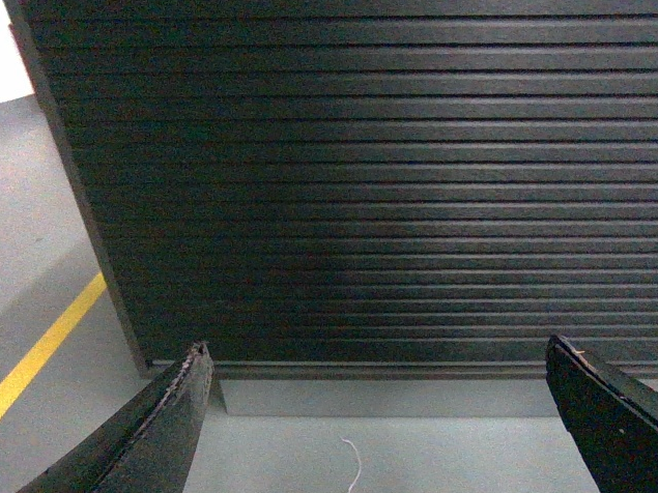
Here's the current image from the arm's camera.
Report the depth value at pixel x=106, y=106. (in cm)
About 42.6 cm

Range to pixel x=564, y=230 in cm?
About 46.7 cm

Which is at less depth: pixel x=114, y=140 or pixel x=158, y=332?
Pixel x=114, y=140

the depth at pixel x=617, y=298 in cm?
About 51.7 cm

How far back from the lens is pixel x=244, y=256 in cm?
About 49.6 cm

